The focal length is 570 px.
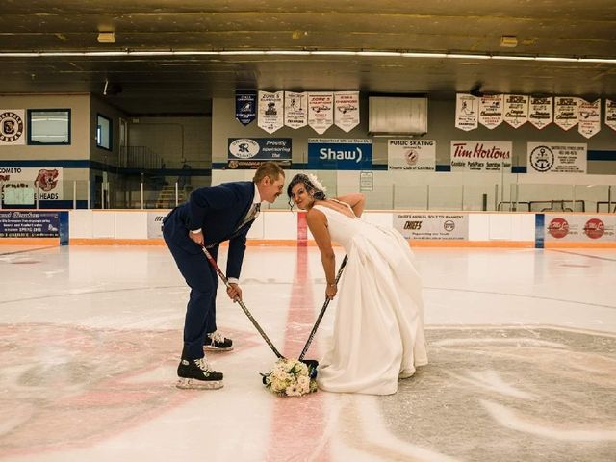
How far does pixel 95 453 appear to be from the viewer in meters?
2.28

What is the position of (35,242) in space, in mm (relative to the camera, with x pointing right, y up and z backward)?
(-7440, -302, -15539)

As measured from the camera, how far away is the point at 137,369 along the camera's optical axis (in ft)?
11.7

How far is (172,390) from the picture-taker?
314cm

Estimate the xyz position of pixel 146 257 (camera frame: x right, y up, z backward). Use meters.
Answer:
(-3.30, -0.54, -11.68)

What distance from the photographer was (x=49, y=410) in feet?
9.14

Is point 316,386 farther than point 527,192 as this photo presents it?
No

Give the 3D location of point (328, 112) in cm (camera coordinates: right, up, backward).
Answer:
(64, 367, -1761)

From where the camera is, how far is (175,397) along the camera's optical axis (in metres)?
3.03

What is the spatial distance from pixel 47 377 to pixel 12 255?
32.3 ft

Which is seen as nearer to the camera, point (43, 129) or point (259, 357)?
point (259, 357)

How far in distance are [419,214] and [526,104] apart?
18.6 feet

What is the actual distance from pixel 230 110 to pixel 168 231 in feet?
57.3

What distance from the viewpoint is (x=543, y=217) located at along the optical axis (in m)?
15.6

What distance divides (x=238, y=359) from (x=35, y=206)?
13880 mm

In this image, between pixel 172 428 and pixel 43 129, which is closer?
pixel 172 428

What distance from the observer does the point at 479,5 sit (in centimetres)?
1056

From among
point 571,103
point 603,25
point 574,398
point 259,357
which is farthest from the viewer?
point 571,103

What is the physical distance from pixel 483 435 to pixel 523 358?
1535 millimetres

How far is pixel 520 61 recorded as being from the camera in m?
14.2

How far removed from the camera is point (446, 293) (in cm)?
697

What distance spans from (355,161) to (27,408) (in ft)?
57.8

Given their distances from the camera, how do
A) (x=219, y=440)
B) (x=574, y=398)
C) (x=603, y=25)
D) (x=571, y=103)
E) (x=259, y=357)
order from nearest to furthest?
(x=219, y=440), (x=574, y=398), (x=259, y=357), (x=603, y=25), (x=571, y=103)
